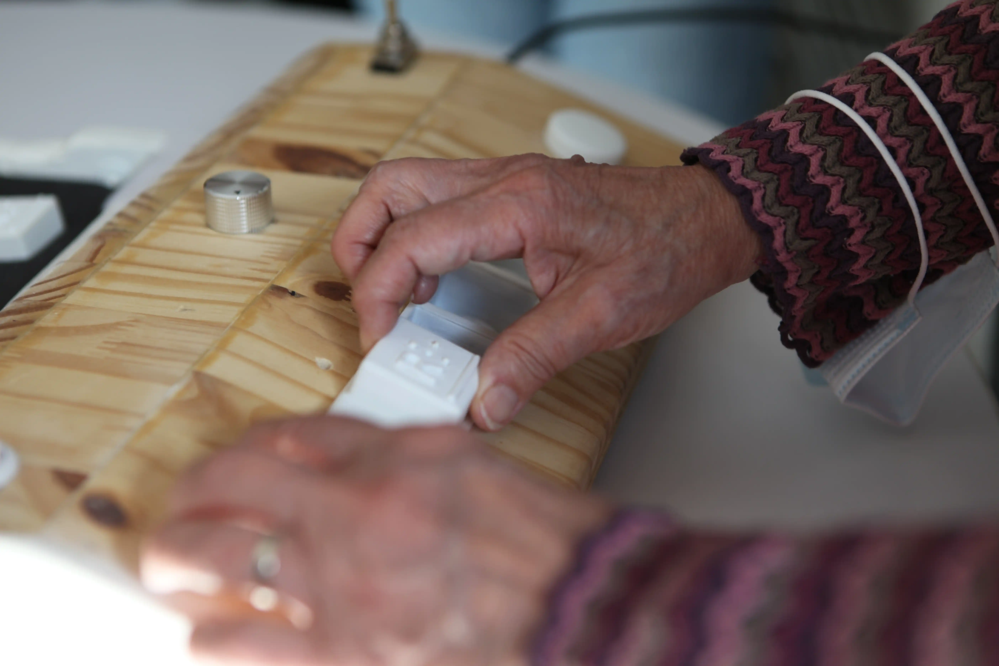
1. The white plastic block located at (438, 349) and the white round cap located at (584, 137): which of them is farther from the lens? Tell me briefly.
That would be the white round cap.
2. Measure how far the white plastic block located at (438, 349) and the white plastic piece located at (412, 379) are from each other. Give it in mm. Tell me briefly.
That's roughly 16 millimetres.
3. Quick one: depth of the white plastic piece located at (412, 379), in mm? Tell me briefly.
The camera is 394 millimetres from the white plastic piece located at (412, 379).
4. In the real world, how wide is the white plastic piece located at (412, 379), in mm? Tell me briefly.
The white plastic piece located at (412, 379): about 46 millimetres.
